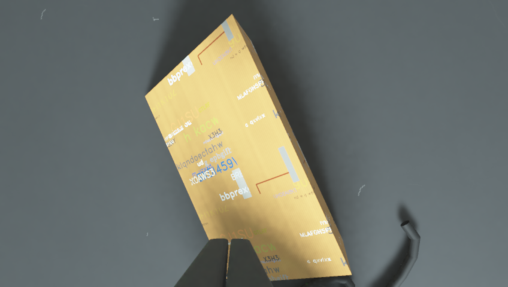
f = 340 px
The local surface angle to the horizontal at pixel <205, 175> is 33 deg.
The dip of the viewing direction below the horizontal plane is 80 deg.
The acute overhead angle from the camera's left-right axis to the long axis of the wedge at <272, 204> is 65 deg.
